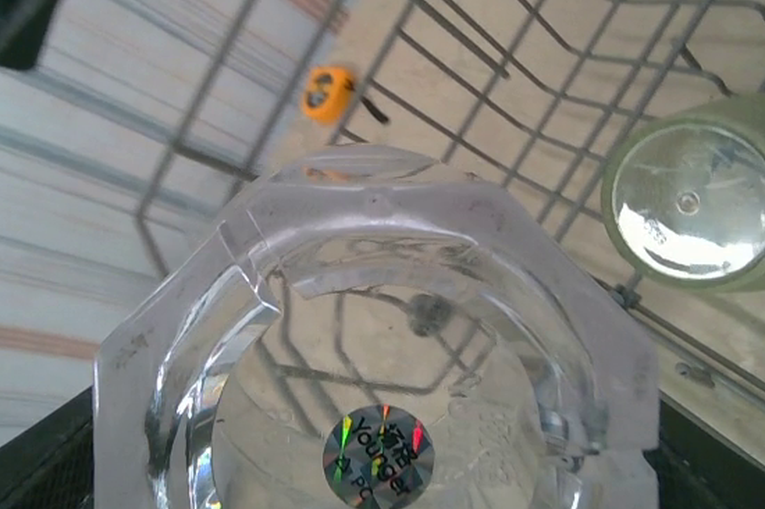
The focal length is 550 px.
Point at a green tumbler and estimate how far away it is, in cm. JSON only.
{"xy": [708, 189], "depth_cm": 16.7}
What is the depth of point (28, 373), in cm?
67.0
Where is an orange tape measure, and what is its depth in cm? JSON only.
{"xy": [328, 92], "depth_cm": 56.6}
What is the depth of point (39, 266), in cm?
62.6
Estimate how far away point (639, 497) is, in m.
0.075
